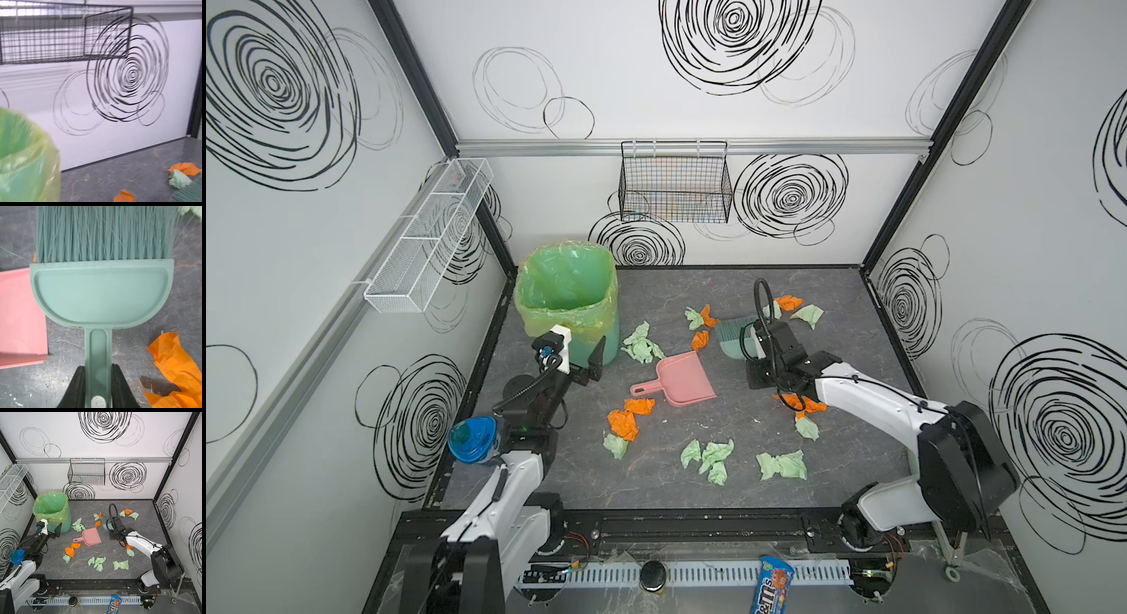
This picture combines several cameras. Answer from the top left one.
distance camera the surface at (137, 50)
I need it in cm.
Approximately 75.4 cm.
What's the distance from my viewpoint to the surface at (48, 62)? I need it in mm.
Approximately 522 mm.
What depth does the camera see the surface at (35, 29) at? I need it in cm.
Approximately 51.8 cm.
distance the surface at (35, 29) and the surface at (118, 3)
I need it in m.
Approximately 0.250 m.
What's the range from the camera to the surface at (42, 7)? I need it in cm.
Approximately 49.8 cm.
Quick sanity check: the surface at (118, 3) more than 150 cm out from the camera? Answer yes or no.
No.
